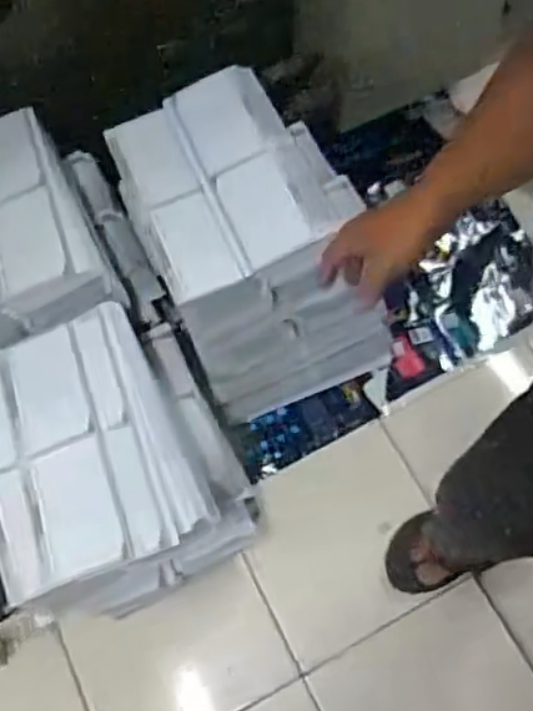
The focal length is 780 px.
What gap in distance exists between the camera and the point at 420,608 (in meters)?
1.171

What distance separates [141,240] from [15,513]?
0.403m

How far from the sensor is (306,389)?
4.193ft

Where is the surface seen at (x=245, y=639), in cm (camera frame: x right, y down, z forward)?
(-3.2, 41.1, 118.9)

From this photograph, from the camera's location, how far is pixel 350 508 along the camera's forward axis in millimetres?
1249

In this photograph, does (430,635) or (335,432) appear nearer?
(430,635)

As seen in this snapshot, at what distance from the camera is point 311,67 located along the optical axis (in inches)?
47.19

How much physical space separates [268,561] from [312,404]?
9.86 inches

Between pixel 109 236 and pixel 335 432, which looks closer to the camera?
pixel 109 236

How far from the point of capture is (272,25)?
43.45 inches

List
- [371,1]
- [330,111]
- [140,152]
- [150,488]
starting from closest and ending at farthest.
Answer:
[150,488] < [140,152] < [371,1] < [330,111]

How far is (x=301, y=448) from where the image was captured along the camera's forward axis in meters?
1.265

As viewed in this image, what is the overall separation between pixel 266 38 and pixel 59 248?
1.474 feet

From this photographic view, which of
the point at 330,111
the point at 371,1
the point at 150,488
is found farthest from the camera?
the point at 330,111

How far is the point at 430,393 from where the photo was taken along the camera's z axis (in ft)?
4.240

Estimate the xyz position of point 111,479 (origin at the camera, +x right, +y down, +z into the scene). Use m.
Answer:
(-0.177, 0.140, 0.905)

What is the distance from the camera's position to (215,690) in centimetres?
115.8

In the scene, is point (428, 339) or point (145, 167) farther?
point (428, 339)

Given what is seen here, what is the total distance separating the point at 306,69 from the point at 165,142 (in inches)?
12.60

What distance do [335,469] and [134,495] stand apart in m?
0.441

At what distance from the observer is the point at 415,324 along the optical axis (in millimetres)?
1307

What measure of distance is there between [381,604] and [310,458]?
234 millimetres

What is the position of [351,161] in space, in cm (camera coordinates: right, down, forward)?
(15.1, -34.5, 136.5)
